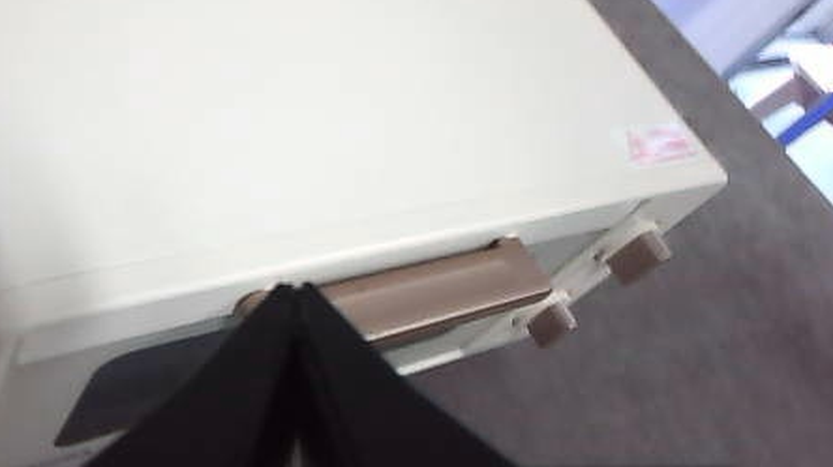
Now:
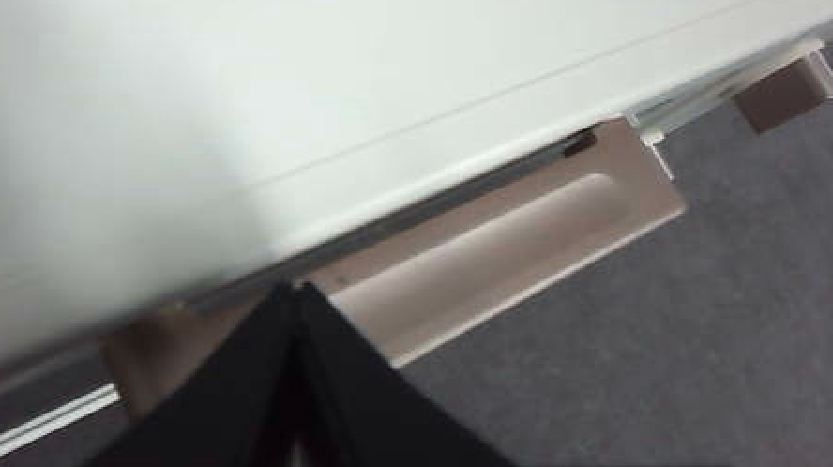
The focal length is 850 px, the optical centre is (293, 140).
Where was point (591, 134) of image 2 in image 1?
[498, 243]
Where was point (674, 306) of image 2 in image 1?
[592, 450]
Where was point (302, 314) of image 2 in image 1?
on the gripper
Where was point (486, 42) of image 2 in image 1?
[438, 183]
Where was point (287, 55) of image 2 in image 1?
[335, 176]
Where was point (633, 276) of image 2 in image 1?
[559, 423]
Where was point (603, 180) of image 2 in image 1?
[501, 265]
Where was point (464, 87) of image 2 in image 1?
[426, 203]
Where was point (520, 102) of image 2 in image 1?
[456, 214]
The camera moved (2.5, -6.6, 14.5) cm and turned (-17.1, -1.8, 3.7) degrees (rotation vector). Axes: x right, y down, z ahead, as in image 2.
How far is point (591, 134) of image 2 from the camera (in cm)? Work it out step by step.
In image 1: (498, 243)
Lens distortion: small
Corrected for the turn = (498, 243) rotated by (17.1, 1.8, -3.7) degrees = (527, -28)
Parallax in y = -28 - 134 = -162 px
Pixels from centre = -28 - 140 = -168 px
Depth = (focal length * move down - pixels from centre * move ahead) / parallax = (850 * (-6.6) - (-168) * 14.5) / (-162) = (-5610 - (-2436)) / (-162) = -3174 / (-162) = 19.6 cm
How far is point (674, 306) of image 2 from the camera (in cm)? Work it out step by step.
In image 1: (592, 450)
Lens distortion: small
Corrected for the turn = (592, 450) rotated by (17.1, 1.8, -3.7) degrees = (615, 166)
Parallax in y = 166 - 306 = -140 px
Pixels from centre = 166 - 140 = 26 px
Depth = (focal length * move down - pixels from centre * move ahead) / parallax = (850 * (-6.6) - 26 * 14.5) / (-140) = (-5610 - 377) / (-140) = -5987 / (-140) = 42.8 cm
